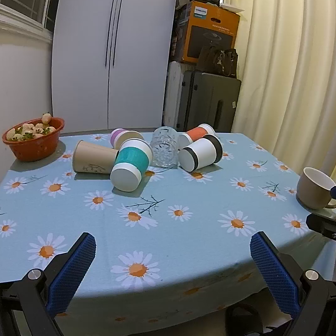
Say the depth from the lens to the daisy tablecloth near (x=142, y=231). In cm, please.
About 28 cm.
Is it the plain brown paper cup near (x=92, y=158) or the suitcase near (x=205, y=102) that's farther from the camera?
The suitcase.
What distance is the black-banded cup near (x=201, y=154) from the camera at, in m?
About 0.43 m.
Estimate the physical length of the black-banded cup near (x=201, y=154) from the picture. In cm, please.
About 11 cm.
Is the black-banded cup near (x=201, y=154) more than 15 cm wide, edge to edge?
No.
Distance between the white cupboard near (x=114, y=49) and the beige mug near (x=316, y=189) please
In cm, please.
About 164 cm.
